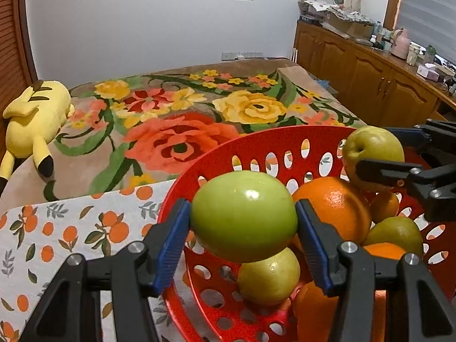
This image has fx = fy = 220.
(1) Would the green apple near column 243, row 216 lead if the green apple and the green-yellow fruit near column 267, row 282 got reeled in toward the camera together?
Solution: yes
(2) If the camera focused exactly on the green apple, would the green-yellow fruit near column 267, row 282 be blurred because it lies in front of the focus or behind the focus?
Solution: behind the focus
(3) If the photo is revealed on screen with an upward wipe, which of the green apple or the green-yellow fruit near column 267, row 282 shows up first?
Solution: the green-yellow fruit
